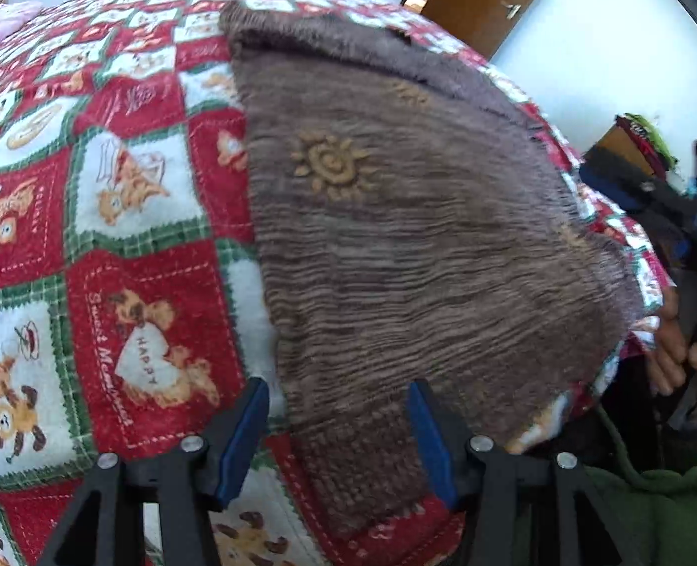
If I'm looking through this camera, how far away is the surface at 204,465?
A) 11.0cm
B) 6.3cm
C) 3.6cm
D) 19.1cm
B) 6.3cm
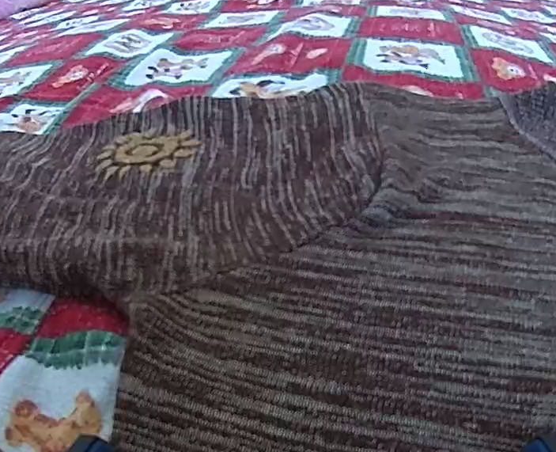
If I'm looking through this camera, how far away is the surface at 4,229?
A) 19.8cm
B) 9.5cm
A) 19.8cm
